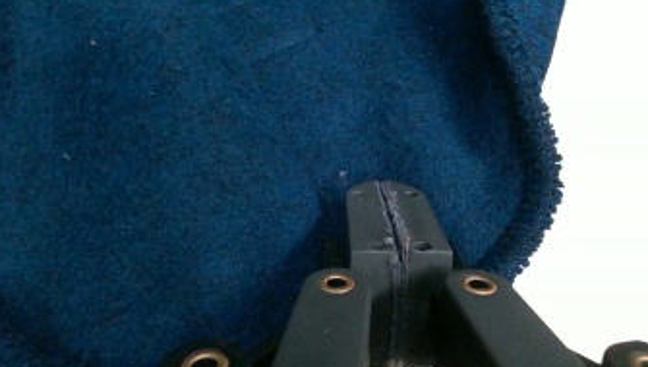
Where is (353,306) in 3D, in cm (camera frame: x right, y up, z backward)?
(0.5, -2.0, -6.6)

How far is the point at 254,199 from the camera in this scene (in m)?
0.103

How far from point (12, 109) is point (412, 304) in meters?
0.103

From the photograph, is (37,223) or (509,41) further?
(509,41)

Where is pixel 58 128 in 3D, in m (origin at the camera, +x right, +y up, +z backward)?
(-0.063, 0.013, -0.103)

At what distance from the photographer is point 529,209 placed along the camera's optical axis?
0.106m

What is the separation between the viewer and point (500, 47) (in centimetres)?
12.0

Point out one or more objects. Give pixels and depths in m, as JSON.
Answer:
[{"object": "fabric", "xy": [175, 105], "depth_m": 0.106}]

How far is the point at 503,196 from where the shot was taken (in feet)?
0.360

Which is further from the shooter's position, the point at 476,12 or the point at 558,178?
the point at 476,12

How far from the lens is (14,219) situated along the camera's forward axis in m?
0.099

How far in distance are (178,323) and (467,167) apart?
0.268 feet

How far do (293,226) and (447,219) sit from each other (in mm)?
39

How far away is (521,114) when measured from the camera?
11.4 centimetres

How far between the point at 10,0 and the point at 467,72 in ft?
0.399

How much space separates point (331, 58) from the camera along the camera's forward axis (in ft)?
0.404

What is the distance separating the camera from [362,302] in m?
0.067
